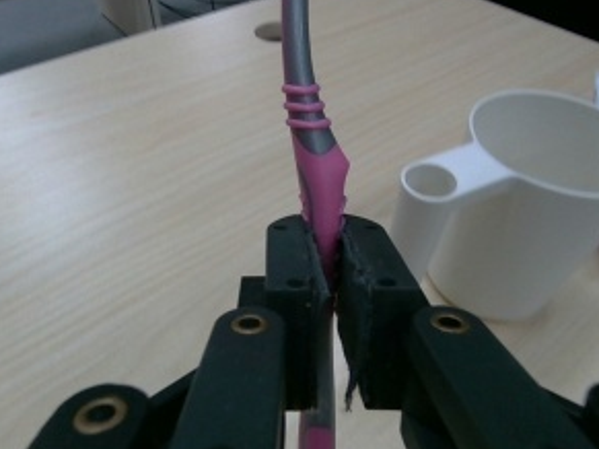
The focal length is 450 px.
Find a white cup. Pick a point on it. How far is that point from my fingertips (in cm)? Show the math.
Where the fingertips would meet: at (324, 250), depth ≈ 11.4 cm
White cup: at (515, 202), depth ≈ 17.8 cm
Forward = object depth - fingertip depth = 17.8 - 11.4 = 6.4 cm
Right of the fingertips ≈ 8.2 cm
Down from the fingertips ≈ -1.5 cm
Total distance = √(forward² + right² + down²) = √(6.4² + 8.2² + (-1.5)²) = 10.5 cm
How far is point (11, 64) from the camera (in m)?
1.759
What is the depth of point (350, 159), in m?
0.332
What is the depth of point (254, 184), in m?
0.313
